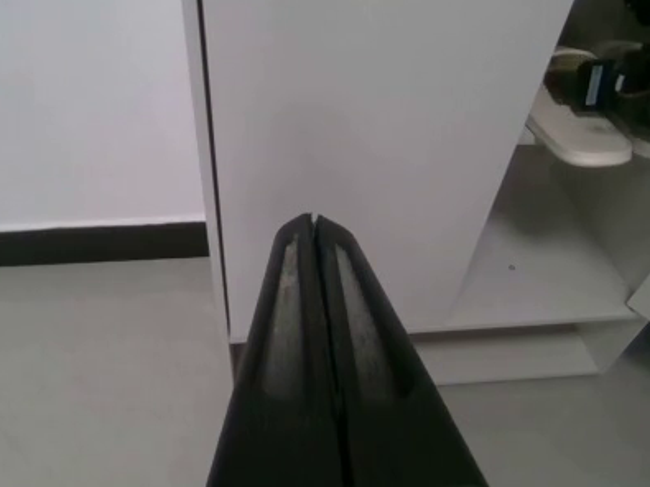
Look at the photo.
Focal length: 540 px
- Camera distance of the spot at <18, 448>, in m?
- 0.557m
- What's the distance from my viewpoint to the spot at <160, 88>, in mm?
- 584mm
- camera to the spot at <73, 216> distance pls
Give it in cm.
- 67.8cm
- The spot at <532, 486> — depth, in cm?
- 60.3cm
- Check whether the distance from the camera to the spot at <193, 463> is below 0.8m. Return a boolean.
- true
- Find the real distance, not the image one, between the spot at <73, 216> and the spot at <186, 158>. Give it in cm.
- 17.8cm
